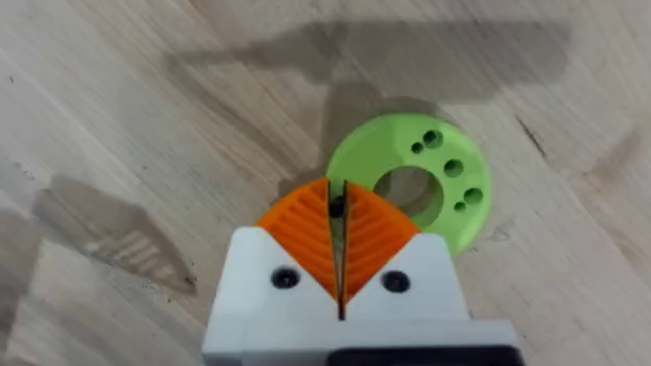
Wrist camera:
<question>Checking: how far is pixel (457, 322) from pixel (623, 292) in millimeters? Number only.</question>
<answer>194</answer>
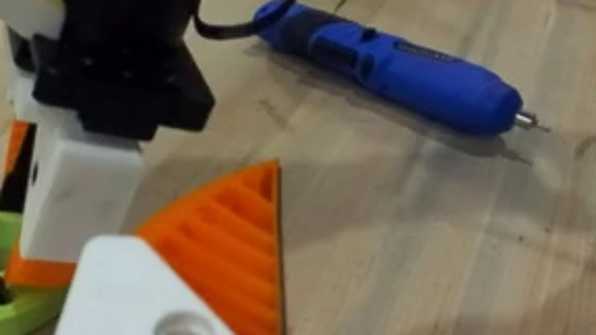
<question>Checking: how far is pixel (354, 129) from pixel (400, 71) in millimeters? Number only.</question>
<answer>54</answer>
